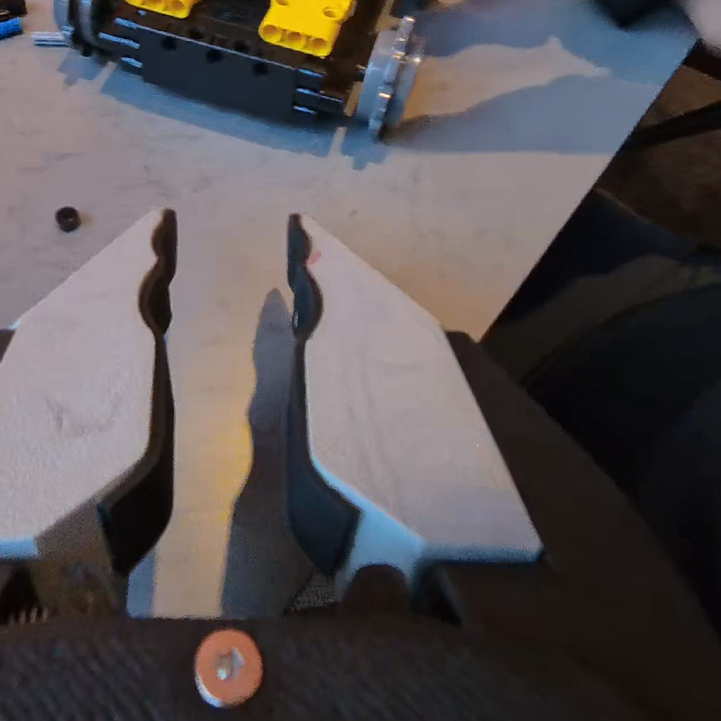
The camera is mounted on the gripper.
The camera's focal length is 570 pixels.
How big is the depth gap between point (707, 179) and point (202, 22)?
(A) 101.9 cm (B) 63.2 cm (C) 39.2 cm (D) 164.2 cm
Answer:
A
What's the z-distance of point (34, 443) from the camera?
(A) 7.0 cm (B) 13.7 cm
Answer:
A
Find the distance between point (301, 3) and the camera.
(A) 11.4 cm (B) 16.7 cm
Answer:
B
Please report the distance between the lens and point (13, 30).
(A) 12.1 cm (B) 18.3 cm (C) 8.0 cm
Answer:
B
Is distance camera to point (376, 179) smaller than 10 cm?
(A) Yes (B) No
Answer:
B
In this picture, how far from the camera is point (711, 249)?
(A) 15.8 cm (B) 34.1 cm
Answer:
B
Could you tell me how far apart point (711, 249) and point (301, 3) really are?
(A) 26.7 cm (B) 44.2 cm (C) 73.1 cm
Answer:
A
